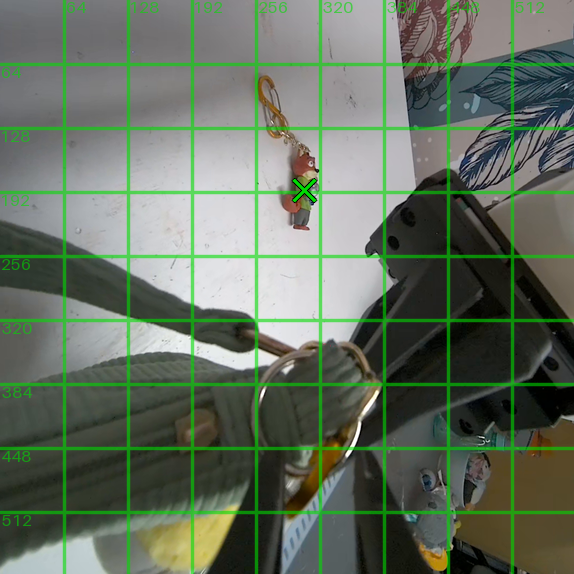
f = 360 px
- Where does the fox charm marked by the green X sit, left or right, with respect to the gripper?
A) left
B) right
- A) left
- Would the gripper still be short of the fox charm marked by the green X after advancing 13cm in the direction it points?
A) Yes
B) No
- A) Yes
